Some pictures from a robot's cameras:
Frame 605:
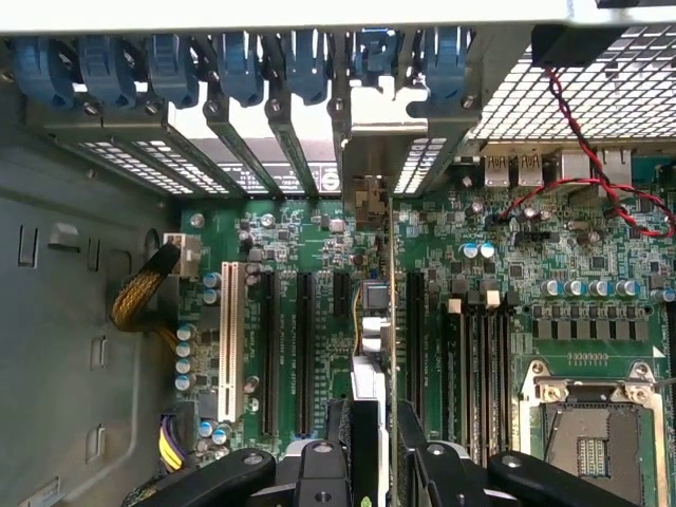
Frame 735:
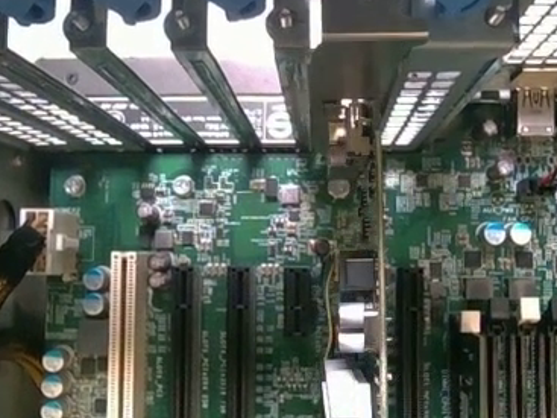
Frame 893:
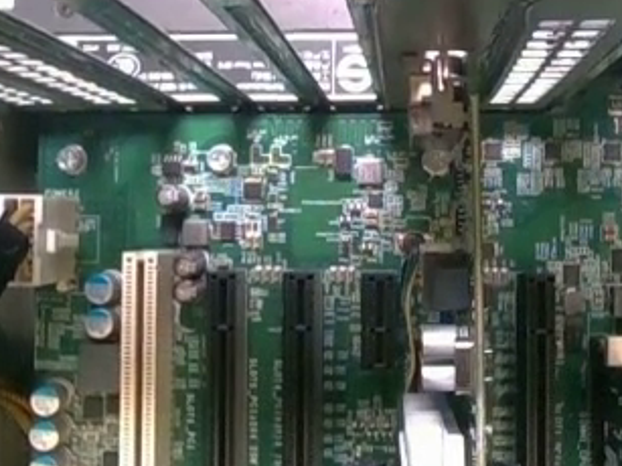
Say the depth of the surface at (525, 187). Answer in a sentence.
Along the camera's viewing axis, the surface at (525, 187) is 210 millimetres out.
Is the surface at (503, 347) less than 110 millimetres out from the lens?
no
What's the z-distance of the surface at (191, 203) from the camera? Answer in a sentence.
The distance between the lens and the surface at (191, 203) is 222 millimetres.
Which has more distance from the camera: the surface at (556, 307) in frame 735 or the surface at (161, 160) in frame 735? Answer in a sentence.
Comparing the surface at (556, 307) in frame 735 and the surface at (161, 160) in frame 735, the more distant object is the surface at (161, 160) in frame 735.
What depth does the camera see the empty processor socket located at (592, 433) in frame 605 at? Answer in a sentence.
The empty processor socket located at (592, 433) in frame 605 has a depth from the camera of 223 millimetres.
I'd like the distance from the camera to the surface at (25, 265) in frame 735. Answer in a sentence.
The distance between the lens and the surface at (25, 265) in frame 735 is 175 millimetres.
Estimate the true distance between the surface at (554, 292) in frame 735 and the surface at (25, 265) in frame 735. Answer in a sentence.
The distance separating the surface at (554, 292) in frame 735 and the surface at (25, 265) in frame 735 is roughly 180 millimetres.
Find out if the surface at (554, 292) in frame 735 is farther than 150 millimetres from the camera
yes
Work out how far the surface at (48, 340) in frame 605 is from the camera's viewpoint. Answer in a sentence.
The surface at (48, 340) in frame 605 is at a depth of 151 millimetres.
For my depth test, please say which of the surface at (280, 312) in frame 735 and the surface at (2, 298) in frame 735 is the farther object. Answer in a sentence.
Of the pair the surface at (280, 312) in frame 735 and the surface at (2, 298) in frame 735, the one farther out is the surface at (280, 312) in frame 735.
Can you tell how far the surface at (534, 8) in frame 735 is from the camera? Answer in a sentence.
The range from the camera to the surface at (534, 8) in frame 735 is 145 millimetres.
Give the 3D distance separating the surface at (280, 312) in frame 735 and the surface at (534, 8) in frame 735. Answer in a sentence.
From the surface at (280, 312) in frame 735 to the surface at (534, 8) in frame 735 it is 133 millimetres.
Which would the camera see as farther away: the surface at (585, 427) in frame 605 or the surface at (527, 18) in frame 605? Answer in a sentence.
Measured from the camera, the farther of the surface at (585, 427) in frame 605 and the surface at (527, 18) in frame 605 is the surface at (585, 427) in frame 605.
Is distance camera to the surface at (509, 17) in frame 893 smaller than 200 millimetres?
yes
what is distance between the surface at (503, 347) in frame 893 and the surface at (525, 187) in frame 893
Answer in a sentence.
The vector from the surface at (503, 347) in frame 893 to the surface at (525, 187) in frame 893 has a length of 43 millimetres.
